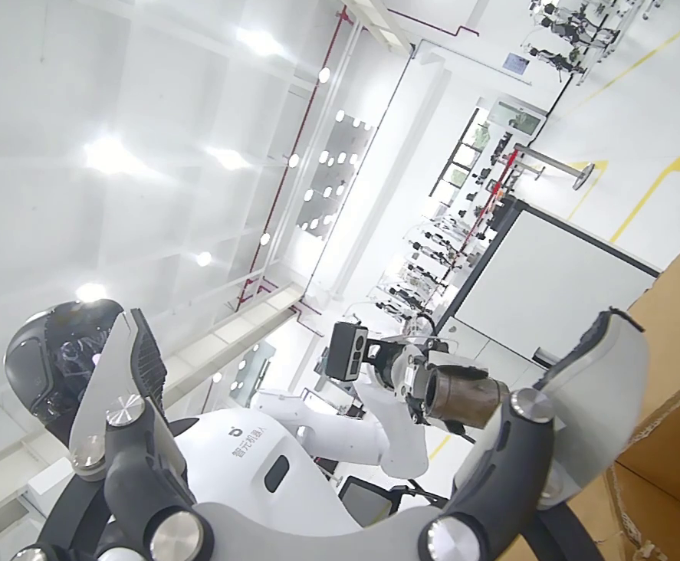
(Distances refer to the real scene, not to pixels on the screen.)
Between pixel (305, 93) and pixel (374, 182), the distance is 1.7 meters.
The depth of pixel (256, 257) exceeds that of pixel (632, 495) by 5.3 meters.
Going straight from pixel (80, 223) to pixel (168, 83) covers 1.4 meters.
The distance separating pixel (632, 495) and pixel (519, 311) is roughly 0.8 meters.
